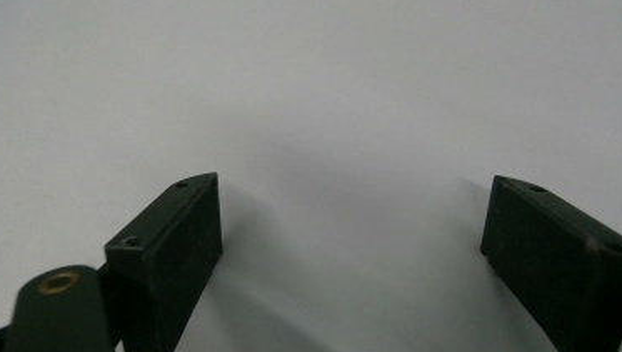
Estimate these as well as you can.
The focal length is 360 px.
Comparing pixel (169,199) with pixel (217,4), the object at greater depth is pixel (217,4).
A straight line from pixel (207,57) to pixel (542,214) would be 123 mm long.
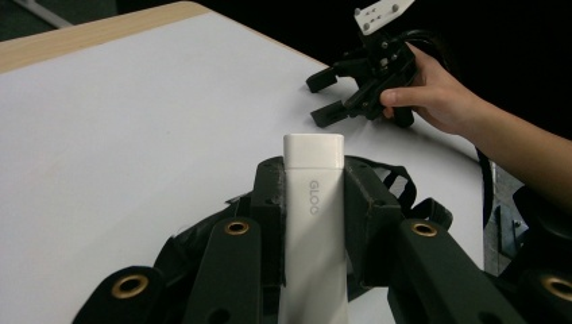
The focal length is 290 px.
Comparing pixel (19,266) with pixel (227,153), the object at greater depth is pixel (227,153).
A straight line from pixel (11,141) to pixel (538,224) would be 565 mm long.
